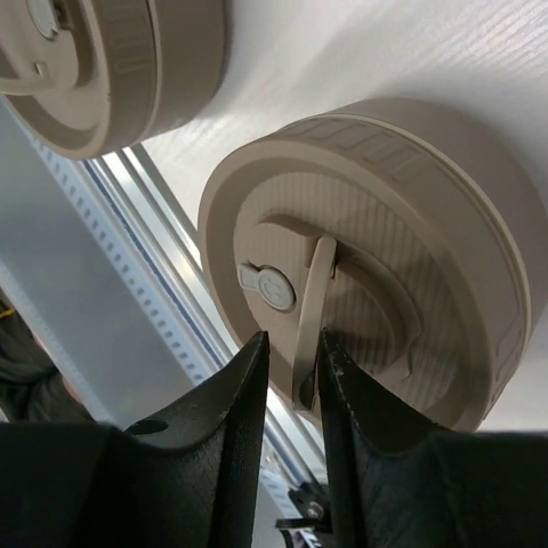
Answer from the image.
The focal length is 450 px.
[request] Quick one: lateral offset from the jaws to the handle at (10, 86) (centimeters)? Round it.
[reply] left: 12
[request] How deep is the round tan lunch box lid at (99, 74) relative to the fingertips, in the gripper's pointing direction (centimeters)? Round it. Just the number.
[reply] 8
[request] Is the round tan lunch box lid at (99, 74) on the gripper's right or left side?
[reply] left
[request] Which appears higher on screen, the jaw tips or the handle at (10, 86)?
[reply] the handle at (10, 86)
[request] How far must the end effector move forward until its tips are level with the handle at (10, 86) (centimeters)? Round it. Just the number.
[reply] 10
